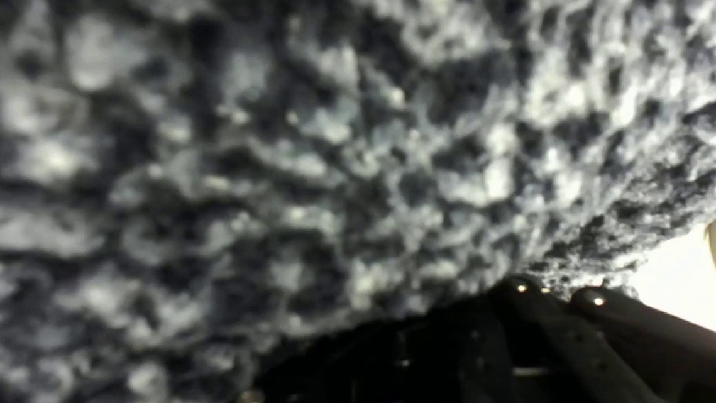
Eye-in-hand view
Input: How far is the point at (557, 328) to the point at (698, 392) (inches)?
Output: Around 1.3 inches.
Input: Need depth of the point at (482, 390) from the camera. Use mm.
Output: Around 78 millimeters.
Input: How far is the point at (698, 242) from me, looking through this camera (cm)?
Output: Around 26.1 centimeters.
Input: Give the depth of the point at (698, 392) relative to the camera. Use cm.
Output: Around 9.6 centimeters.
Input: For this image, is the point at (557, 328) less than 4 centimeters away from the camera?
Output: No.
